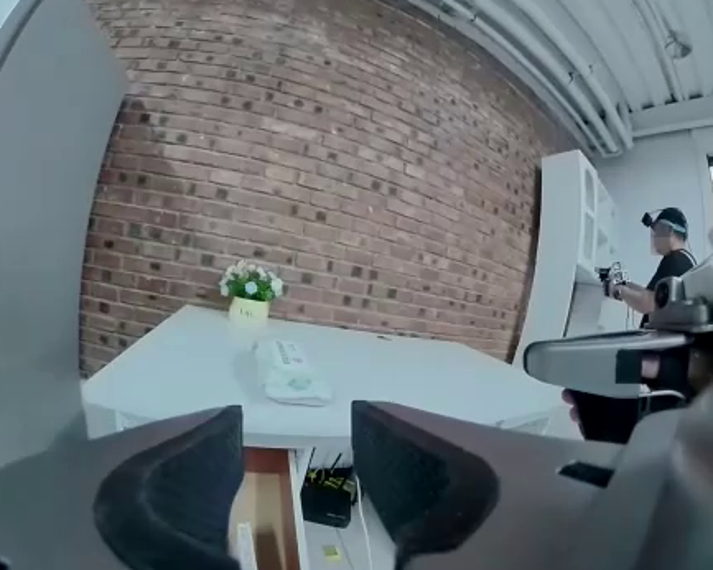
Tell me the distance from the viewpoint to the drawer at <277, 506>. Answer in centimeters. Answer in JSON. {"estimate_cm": 36.0}
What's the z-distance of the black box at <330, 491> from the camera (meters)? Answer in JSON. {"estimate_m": 0.904}
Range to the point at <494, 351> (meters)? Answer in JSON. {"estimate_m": 1.453}
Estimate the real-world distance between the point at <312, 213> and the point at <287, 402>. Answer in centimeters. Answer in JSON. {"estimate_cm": 69.1}
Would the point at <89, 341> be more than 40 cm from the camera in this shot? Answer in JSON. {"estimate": true}
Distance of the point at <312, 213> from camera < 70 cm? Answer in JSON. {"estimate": false}
